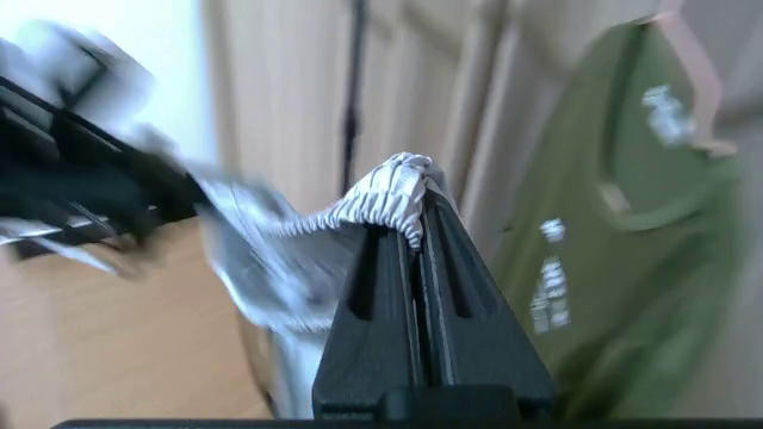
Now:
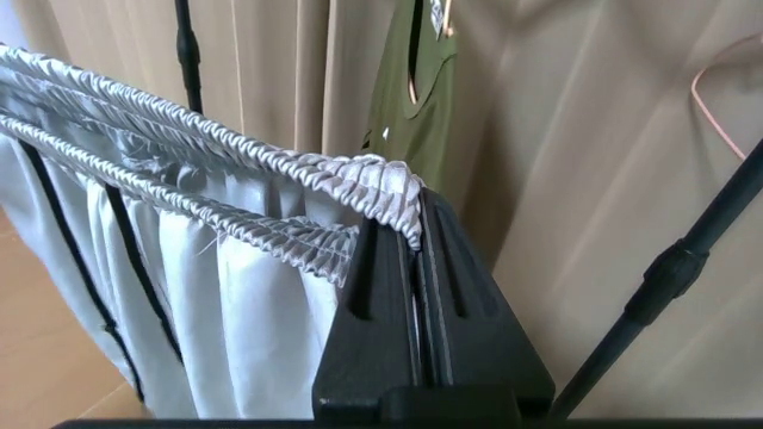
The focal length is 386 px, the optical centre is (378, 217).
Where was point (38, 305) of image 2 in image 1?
[181, 325]
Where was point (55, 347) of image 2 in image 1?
[187, 367]
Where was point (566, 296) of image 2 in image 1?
out of view
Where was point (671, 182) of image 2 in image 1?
out of view
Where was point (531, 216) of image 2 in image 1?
[730, 343]
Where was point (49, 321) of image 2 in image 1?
[186, 341]
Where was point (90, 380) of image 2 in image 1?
[208, 408]
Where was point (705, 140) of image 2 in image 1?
out of view
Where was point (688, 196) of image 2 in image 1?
out of view
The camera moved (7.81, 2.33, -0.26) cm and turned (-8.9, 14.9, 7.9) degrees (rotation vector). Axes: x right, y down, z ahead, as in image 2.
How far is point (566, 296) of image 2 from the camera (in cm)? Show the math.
Same point in image 1: out of view, so can't triangulate
Depth ≈ 60.3 cm
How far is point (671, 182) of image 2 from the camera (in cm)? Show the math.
Same point in image 1: out of view, so can't triangulate
Depth ≈ 45.0 cm
